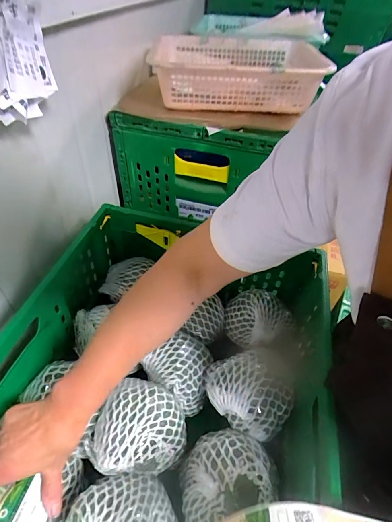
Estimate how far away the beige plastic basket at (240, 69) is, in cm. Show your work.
Endpoints: (147, 62), (336, 69)
Actual size ~ 41.5 cm
Apparent size = sqrt((336 - 147)**2 + (69 - 62)**2) = 189 px
Focal length ~ 310 px
Depth = focal length * actual size / apparent size = 310 * 41.5 / 189 = 68.1 cm
